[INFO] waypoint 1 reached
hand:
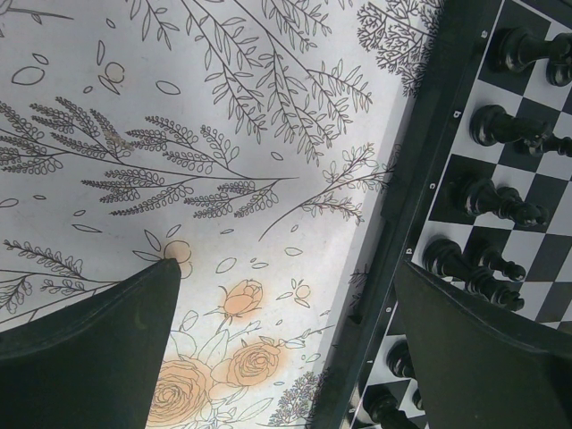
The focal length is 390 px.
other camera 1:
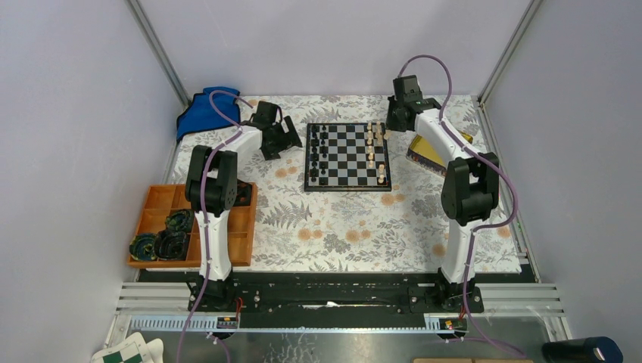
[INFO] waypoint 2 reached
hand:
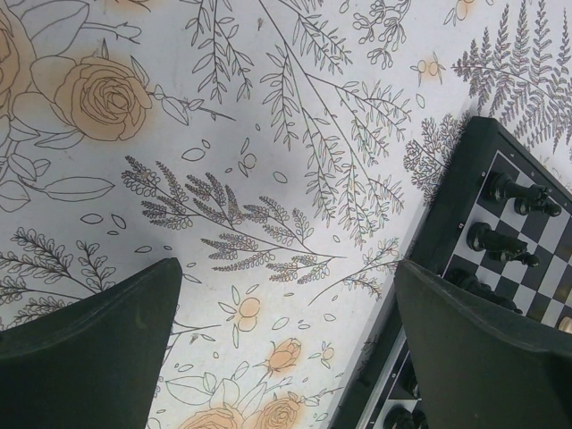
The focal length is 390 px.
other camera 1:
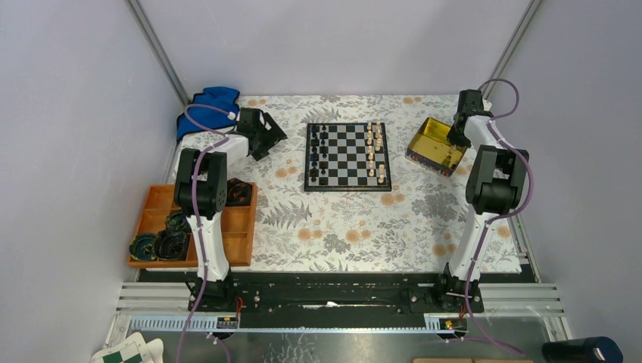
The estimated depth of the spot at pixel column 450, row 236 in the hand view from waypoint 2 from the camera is 8.5 inches.
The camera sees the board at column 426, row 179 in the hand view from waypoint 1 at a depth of 6.7 inches.
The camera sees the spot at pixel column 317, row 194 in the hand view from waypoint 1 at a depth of 6.7 inches.
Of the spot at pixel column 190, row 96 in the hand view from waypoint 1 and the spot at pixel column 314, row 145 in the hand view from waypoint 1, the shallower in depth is the spot at pixel column 190, row 96 in the hand view from waypoint 1.
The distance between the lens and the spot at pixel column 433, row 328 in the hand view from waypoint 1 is 4.2 inches.
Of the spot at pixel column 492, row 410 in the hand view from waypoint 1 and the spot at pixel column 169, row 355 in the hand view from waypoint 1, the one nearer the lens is the spot at pixel column 492, row 410 in the hand view from waypoint 1.
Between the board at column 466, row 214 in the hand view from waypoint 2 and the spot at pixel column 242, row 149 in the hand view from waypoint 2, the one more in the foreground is the spot at pixel column 242, row 149 in the hand view from waypoint 2.
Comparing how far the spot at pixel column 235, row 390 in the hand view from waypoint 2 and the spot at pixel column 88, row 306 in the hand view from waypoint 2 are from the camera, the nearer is the spot at pixel column 88, row 306 in the hand view from waypoint 2.
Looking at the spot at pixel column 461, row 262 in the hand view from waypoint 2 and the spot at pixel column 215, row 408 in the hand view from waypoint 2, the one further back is the spot at pixel column 461, row 262 in the hand view from waypoint 2.
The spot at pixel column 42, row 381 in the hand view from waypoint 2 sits 2.6 inches from the camera.
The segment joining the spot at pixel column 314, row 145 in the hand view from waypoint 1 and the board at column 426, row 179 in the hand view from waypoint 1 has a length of 2.1 inches.
